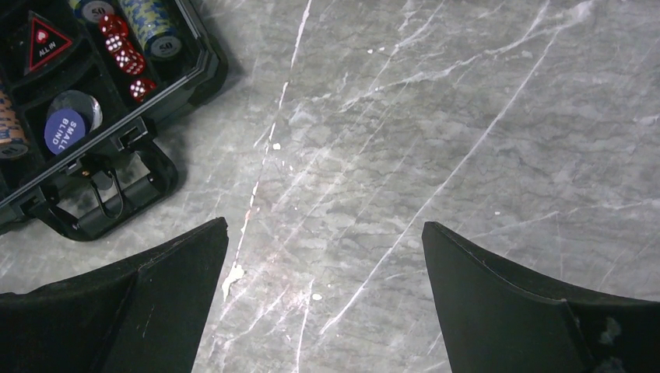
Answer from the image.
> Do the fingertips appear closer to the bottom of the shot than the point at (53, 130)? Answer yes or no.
Yes.
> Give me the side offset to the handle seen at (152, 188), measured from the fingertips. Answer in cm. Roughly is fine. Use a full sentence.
To line the gripper up with the handle seen at (152, 188), it needs to move 17 centimeters to the left.
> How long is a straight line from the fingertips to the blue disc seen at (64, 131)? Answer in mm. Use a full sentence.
The Euclidean distance from the gripper fingertips to the blue disc seen at (64, 131) is 330 millimeters.
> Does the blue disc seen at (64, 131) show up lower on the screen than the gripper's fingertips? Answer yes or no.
No.
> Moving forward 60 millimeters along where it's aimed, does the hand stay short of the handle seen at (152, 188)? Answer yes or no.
Yes.
